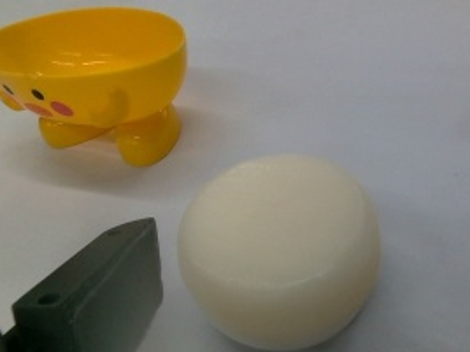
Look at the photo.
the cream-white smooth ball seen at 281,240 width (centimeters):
6.2
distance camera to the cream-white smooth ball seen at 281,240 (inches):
4.4
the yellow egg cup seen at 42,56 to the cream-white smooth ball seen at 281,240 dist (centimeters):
20.4
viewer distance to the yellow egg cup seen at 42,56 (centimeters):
22.1
